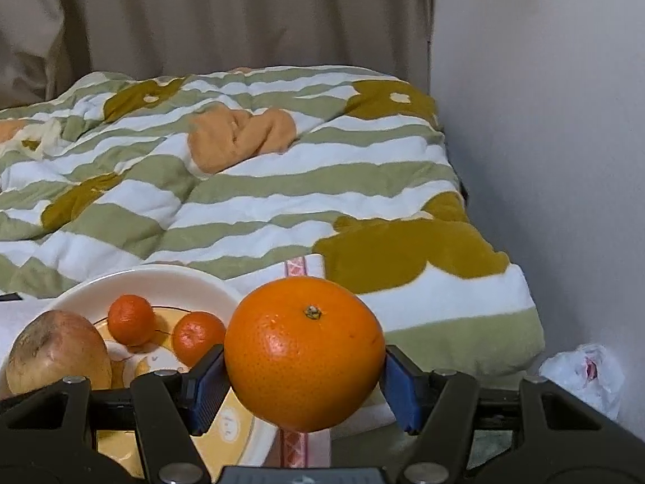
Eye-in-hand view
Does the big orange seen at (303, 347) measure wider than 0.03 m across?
Yep

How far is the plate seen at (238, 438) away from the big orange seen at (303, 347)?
14.3 cm or so.

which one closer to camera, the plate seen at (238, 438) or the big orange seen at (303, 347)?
The big orange, I think.

